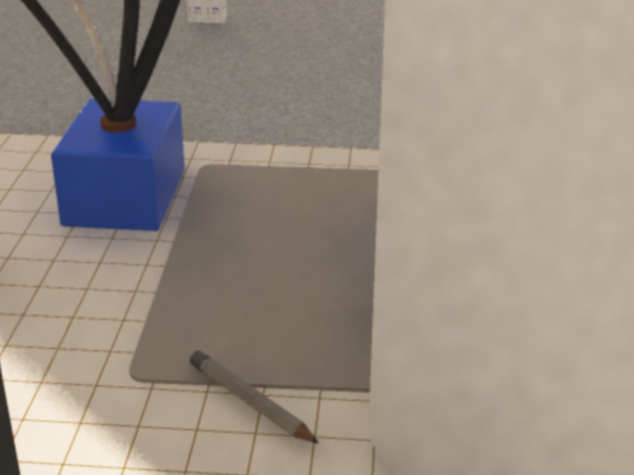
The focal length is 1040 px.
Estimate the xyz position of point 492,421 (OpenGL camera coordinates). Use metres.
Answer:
(0.069, -0.072, -0.407)

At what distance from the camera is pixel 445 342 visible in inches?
17.15

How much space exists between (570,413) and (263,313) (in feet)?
1.045

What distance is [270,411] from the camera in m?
0.556

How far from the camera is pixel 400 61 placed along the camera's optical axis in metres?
0.425

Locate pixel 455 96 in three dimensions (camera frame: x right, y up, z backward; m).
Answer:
(0.051, 0.053, -0.386)

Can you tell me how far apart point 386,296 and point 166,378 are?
0.539 feet

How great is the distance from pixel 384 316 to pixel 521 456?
123 millimetres

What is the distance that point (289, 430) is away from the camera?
0.547 m

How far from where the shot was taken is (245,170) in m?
0.811

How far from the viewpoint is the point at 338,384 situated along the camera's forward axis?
0.587 meters

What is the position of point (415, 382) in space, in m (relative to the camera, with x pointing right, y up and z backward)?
(0.045, -0.066, -0.475)

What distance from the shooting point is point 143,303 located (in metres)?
0.659

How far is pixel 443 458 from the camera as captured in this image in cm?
46.1

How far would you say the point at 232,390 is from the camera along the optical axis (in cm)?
57.4
